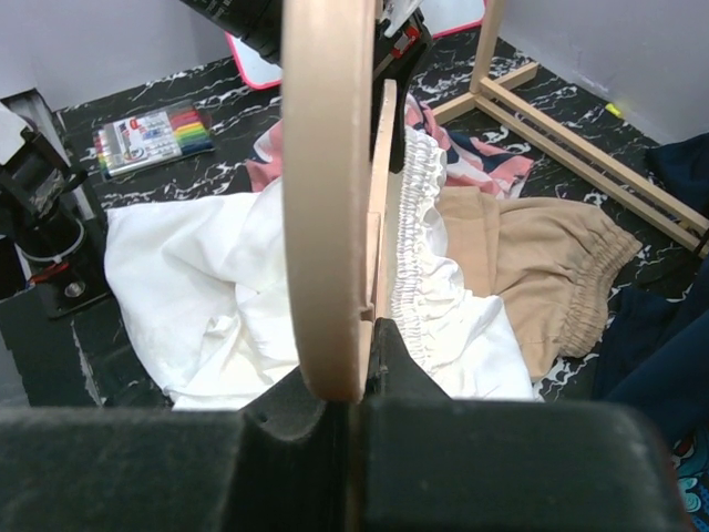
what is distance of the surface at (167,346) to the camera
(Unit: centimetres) Somewhere near 48 centimetres.
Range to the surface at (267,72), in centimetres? 73 centimetres, roughly.
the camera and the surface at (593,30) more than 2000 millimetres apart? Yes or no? No.
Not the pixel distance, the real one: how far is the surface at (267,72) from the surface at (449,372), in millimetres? It comes to 548 millimetres.
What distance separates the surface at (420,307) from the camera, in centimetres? About 39 centimetres from the camera.
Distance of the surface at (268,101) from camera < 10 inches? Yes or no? No.
